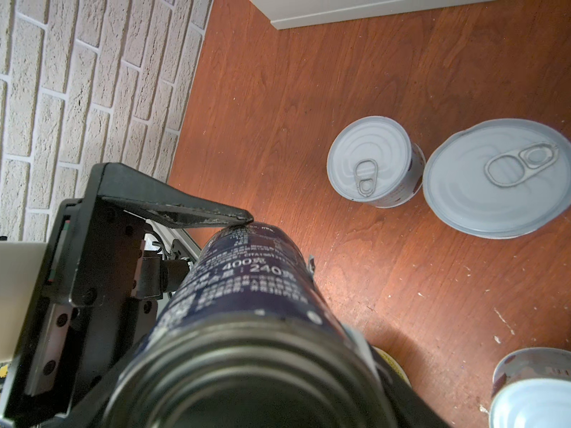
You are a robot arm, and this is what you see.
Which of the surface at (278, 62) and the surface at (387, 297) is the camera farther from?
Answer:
The surface at (278, 62)
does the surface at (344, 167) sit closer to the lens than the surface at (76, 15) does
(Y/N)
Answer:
Y
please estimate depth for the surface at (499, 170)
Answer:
About 18.4 cm
